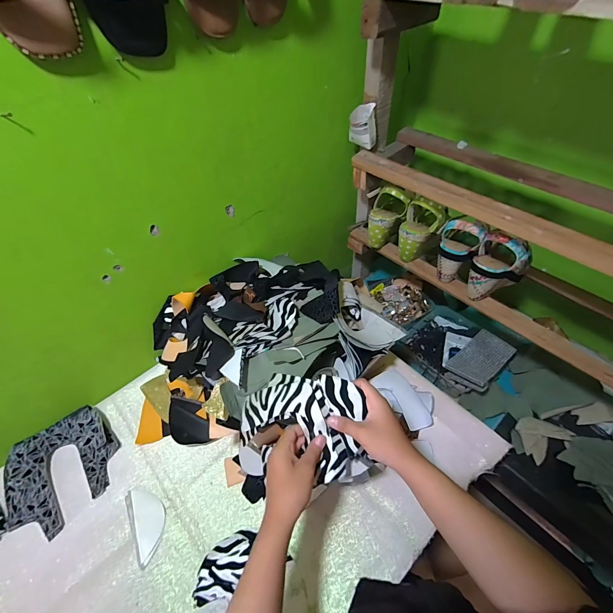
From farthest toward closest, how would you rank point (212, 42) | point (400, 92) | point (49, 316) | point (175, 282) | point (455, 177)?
1. point (455, 177)
2. point (400, 92)
3. point (175, 282)
4. point (49, 316)
5. point (212, 42)

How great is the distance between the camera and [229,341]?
0.55 metres

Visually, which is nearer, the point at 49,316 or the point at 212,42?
the point at 212,42

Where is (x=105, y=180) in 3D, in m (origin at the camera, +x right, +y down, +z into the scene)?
(-0.296, -0.185, 0.471)

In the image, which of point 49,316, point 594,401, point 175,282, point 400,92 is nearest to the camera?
point 49,316

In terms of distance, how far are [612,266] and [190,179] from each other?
0.67 m

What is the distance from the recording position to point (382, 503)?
0.55 meters

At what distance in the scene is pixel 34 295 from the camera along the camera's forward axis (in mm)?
504

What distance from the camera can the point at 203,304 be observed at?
0.66 meters

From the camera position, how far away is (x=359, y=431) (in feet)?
1.35

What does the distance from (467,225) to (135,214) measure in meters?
0.60

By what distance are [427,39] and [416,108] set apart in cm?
14.9

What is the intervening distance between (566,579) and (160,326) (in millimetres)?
701

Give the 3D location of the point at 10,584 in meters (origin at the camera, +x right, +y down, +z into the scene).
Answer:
(-0.464, 0.435, 0.500)

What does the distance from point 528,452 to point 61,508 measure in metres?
0.92

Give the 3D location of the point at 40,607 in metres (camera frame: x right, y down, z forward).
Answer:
(-0.403, 0.456, 0.484)

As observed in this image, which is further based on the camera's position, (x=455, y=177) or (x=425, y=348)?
(x=455, y=177)

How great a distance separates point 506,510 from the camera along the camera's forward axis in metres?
1.08

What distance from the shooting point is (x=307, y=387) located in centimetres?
45.1

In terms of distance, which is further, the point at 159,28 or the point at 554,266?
the point at 554,266

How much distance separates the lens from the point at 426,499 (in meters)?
0.38

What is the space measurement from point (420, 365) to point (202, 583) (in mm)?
608

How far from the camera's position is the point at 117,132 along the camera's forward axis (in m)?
0.45
